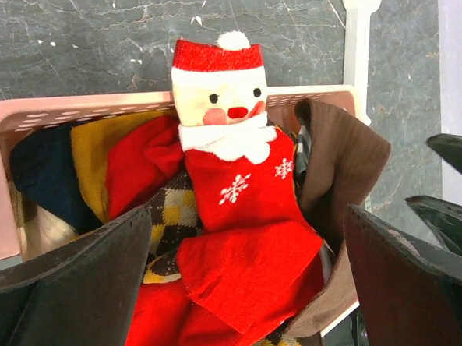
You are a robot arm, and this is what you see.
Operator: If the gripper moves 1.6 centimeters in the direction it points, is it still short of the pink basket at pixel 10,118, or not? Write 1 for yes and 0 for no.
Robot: 1
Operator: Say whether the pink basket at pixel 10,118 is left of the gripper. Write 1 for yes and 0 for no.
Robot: 1
